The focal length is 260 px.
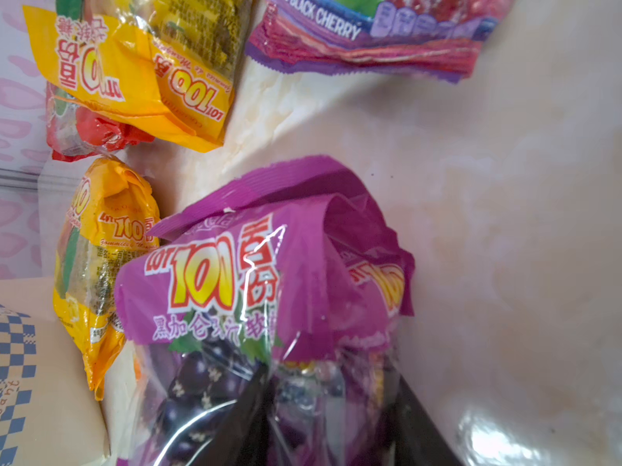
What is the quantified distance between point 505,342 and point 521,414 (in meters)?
0.025

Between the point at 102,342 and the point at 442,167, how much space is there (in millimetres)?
282

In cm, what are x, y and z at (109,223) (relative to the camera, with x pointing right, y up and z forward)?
(-15.7, 0.7, 21.2)

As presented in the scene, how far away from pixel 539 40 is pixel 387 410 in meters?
0.130

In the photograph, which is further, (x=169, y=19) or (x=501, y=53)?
(x=169, y=19)

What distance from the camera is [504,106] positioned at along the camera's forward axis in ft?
0.318

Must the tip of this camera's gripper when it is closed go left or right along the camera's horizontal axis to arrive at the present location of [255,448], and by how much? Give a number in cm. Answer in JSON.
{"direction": "left", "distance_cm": 1.9}

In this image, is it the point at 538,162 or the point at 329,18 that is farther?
the point at 329,18

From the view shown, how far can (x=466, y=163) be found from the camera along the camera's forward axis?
0.343 feet

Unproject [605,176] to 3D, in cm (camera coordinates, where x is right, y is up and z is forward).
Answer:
(9.7, 1.7, 8.0)

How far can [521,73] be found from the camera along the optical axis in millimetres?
93

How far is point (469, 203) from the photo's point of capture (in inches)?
4.10

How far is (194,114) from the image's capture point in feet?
0.578

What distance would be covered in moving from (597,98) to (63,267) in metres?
0.359

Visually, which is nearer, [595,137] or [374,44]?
[595,137]

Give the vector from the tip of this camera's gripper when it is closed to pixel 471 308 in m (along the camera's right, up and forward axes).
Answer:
(0.062, 0.022, 0.009)

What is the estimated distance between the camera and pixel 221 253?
88 millimetres

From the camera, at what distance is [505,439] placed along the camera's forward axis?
0.096m

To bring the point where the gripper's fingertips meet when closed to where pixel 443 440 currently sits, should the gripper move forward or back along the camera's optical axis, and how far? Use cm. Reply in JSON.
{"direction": "back", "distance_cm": 3.4}

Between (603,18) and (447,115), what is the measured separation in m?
0.050

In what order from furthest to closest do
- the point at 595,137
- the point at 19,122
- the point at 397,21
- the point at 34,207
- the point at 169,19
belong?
the point at 34,207
the point at 19,122
the point at 169,19
the point at 397,21
the point at 595,137

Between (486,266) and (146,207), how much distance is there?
24.7 cm

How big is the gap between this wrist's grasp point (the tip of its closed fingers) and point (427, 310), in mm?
55

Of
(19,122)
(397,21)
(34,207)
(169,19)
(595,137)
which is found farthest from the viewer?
(34,207)

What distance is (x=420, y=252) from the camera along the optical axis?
11.6 centimetres

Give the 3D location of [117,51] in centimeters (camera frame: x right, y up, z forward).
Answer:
(-10.5, 9.3, 14.9)

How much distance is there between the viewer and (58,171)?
526 millimetres
